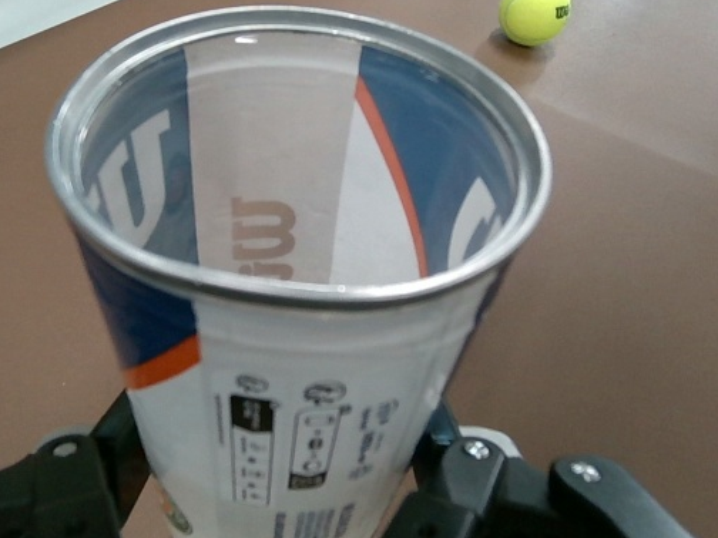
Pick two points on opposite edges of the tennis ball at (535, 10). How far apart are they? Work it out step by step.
Real span ~ 6.5 cm
Edge pixels: (499, 10), (569, 10)
Apparent span = 569 - 499 = 70 px
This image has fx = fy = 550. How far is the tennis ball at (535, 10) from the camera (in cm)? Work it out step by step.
Distance = focal length * real span / apparent span = 550 * 6.5 / 70 = 51.1 cm
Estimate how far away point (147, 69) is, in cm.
11.9
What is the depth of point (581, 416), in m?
0.282
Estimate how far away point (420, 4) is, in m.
0.604
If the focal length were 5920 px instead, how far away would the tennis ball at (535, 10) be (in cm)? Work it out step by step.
Distance = focal length * real span / apparent span = 5920 * 6.5 / 70 = 549.7 cm
